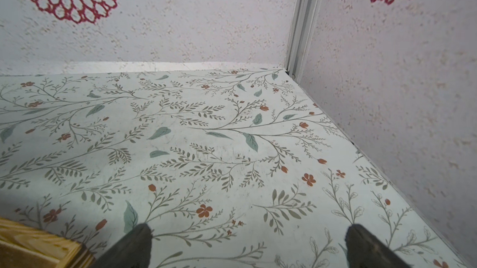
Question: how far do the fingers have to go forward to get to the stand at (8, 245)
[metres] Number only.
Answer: 0.04

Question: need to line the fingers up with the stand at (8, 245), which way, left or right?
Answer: left

